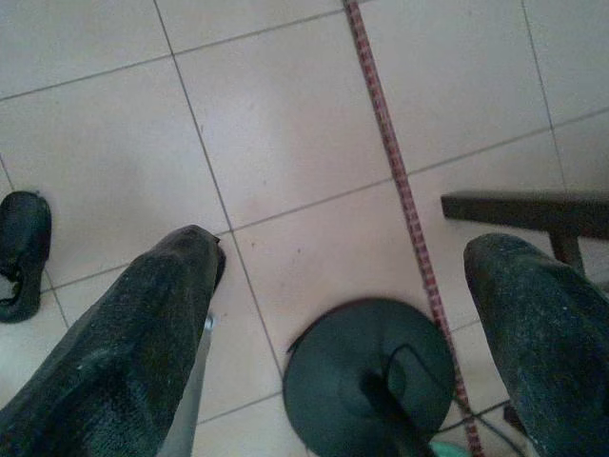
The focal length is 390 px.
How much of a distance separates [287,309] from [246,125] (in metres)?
0.331

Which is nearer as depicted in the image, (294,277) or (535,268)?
(535,268)

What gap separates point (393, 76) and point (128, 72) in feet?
1.474

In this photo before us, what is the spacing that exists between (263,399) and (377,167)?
46.9 cm

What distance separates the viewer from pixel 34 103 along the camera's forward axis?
0.590 m

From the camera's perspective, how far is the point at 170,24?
0.612m

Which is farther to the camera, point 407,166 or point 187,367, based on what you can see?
point 407,166

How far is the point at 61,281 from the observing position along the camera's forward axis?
2.033 feet

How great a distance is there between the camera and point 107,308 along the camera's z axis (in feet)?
0.210

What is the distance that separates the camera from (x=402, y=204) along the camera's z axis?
0.691 m

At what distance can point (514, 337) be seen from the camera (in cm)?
7.4

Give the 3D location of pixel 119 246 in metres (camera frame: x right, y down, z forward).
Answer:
(-0.305, 0.039, 0.629)

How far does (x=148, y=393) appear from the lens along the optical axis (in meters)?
0.062

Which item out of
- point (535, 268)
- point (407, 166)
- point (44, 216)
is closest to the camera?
point (535, 268)

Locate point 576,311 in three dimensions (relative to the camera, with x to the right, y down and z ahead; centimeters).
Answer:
(4.6, 1.5, 6.2)

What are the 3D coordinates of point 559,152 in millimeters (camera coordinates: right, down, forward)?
(507, -138, 734)

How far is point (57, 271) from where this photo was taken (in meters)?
0.617

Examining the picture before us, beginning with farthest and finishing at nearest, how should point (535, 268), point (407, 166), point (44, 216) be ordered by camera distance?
point (407, 166) > point (44, 216) > point (535, 268)

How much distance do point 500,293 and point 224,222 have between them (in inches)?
23.62

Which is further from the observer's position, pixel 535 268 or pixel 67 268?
pixel 67 268

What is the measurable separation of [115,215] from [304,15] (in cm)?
46.4

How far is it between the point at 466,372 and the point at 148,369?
2.621 feet

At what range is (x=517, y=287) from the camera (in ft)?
0.244
